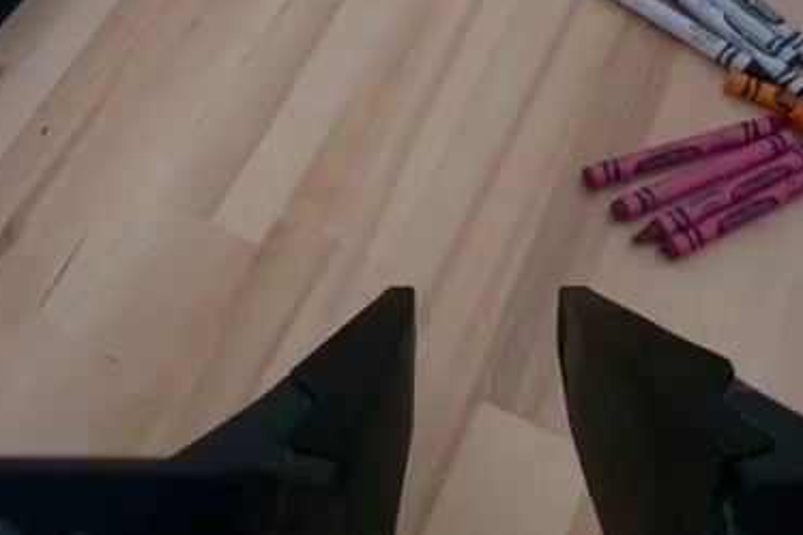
Would you disagree or agree that, from the camera's view, the grey-white crayon at <681, 26> is not on the gripper's right? Answer: Disagree.
Which side edge of the image, right or left, would the grey-white crayon at <681, 26> reach first if pushed sideways along the shortest route out? Answer: Right.
Would the magenta crayon at <681, 241> survive a crop that discards the left half of the image? Answer: Yes.
